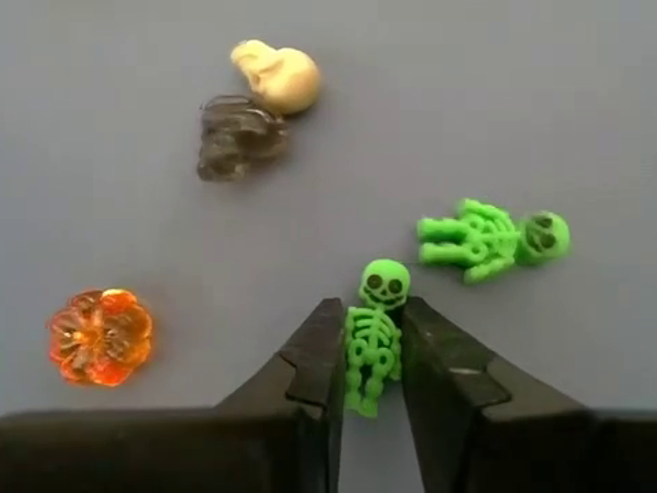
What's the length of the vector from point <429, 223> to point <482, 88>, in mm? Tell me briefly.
Straight-line distance, point <429, 223> to point <482, 88>: 42 millimeters.
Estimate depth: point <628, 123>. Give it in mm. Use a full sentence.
Point <628, 123> appears at a camera distance of 114 millimeters.
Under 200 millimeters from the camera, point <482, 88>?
yes
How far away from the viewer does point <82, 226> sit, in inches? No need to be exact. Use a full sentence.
Looking through the camera, point <82, 226> is about 5 inches away.
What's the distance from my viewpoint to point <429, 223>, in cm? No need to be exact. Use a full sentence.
Relative to the camera, point <429, 223> sits at a depth of 11 centimeters.
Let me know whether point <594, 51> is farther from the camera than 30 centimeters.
no
